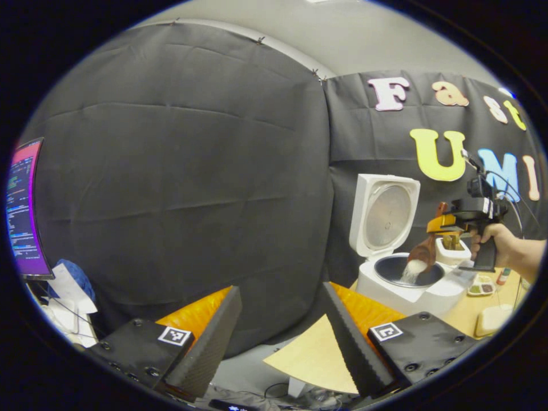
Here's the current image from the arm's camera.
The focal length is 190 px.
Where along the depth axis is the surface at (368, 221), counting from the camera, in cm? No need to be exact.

approximately 46 cm

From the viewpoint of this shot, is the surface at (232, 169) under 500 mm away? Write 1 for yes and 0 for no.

0

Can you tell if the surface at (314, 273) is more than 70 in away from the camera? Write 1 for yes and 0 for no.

0

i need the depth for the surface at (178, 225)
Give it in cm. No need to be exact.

approximately 58 cm

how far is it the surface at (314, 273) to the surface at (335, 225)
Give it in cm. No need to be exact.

approximately 38 cm

